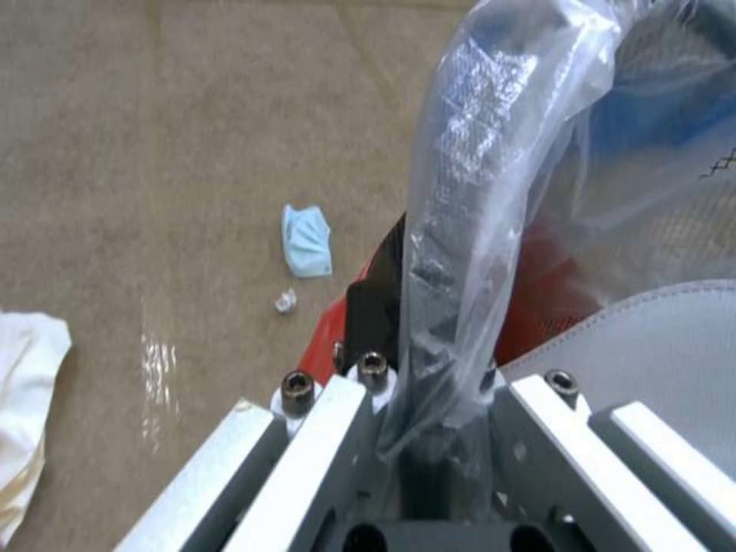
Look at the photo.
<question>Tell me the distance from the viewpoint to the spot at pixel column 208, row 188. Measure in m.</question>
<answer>0.699</answer>
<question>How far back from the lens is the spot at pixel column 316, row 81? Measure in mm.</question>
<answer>946</answer>
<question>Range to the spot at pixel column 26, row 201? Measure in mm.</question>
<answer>612</answer>
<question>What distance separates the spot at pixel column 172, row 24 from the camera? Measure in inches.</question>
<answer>38.3</answer>
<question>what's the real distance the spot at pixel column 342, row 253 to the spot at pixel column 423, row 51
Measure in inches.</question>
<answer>27.3</answer>
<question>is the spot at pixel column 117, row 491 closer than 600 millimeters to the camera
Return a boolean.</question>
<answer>true</answer>
